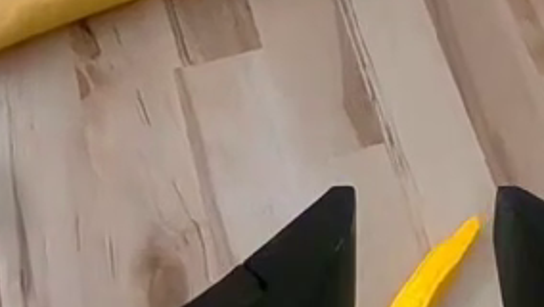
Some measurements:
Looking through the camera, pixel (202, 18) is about 319 millimeters away.
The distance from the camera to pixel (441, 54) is 307 millimeters.
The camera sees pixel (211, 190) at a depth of 293 millimeters.
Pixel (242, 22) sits 317 millimeters from the camera.
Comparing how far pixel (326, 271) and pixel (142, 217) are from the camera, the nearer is pixel (326, 271).
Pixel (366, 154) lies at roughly 293 millimeters from the camera.
